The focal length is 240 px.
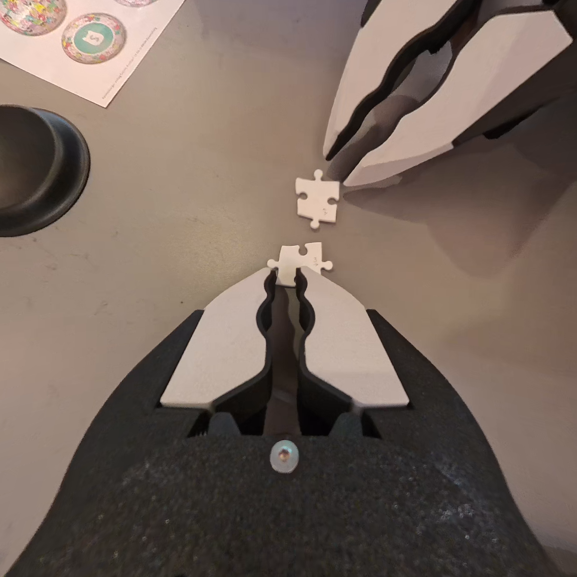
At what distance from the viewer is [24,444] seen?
0.13 m

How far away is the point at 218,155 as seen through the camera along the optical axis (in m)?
0.16

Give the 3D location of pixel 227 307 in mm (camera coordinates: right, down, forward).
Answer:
(-24, 8, 96)

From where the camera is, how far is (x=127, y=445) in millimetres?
54

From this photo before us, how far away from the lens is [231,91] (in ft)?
0.56

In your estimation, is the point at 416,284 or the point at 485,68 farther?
the point at 416,284

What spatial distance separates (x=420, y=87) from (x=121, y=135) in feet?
0.70

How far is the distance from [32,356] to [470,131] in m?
0.25

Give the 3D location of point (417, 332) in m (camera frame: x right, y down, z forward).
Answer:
(0.078, 0.027, 0.146)

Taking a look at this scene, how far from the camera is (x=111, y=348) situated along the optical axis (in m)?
0.14

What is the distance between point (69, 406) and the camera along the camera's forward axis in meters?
0.14

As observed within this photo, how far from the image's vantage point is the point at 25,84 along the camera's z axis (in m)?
0.17

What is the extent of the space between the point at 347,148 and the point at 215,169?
91mm

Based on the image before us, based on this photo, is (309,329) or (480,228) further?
(480,228)

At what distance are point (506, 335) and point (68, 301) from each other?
26.5 cm

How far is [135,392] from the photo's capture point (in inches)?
2.57

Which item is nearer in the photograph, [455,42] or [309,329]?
[309,329]
